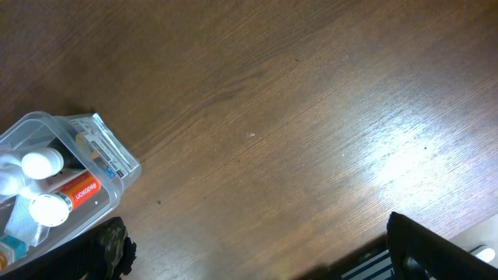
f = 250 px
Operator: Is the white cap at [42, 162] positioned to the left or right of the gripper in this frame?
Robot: For the white cap at [42, 162], it's left.
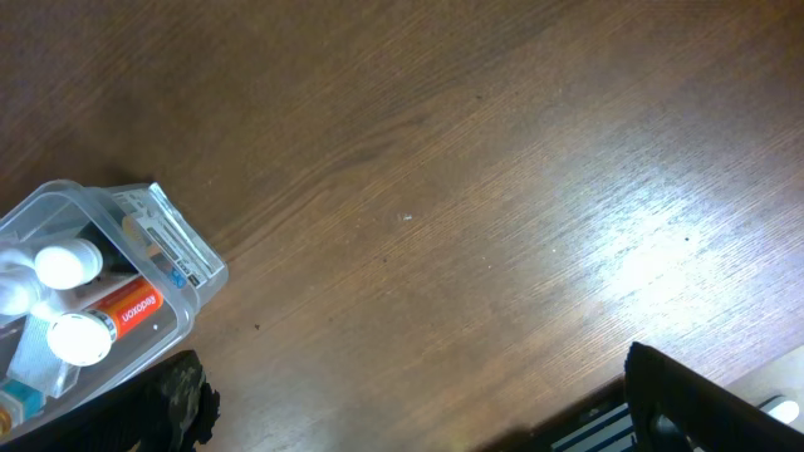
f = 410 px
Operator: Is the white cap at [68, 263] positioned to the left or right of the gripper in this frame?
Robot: For the white cap at [68, 263], it's left.
